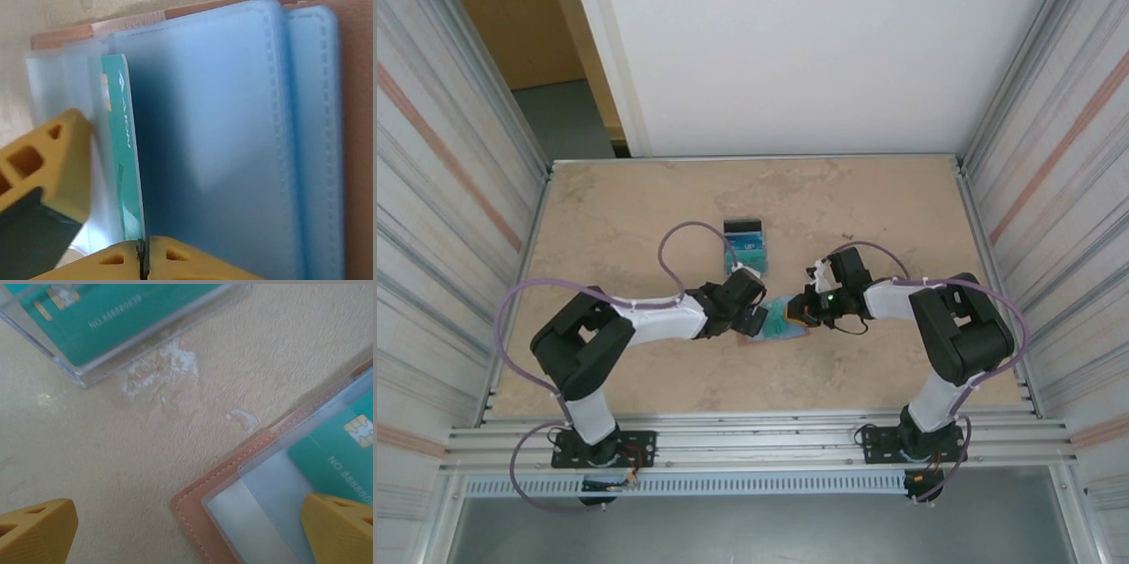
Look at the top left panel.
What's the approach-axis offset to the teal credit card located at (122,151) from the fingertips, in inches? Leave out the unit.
0.4
